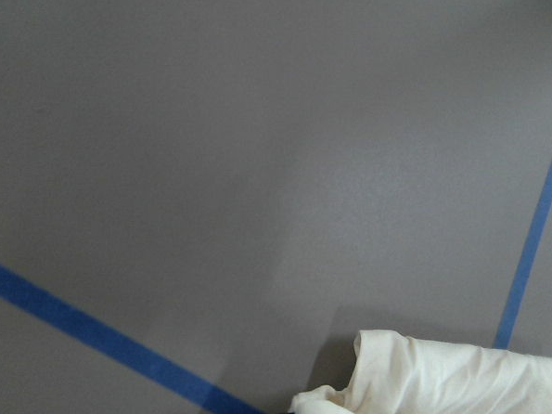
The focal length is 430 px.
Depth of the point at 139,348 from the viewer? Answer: Approx. 177 mm
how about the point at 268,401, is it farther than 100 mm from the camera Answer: Yes
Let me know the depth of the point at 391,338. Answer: Approx. 215 mm
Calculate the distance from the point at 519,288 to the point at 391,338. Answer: Approx. 96 mm
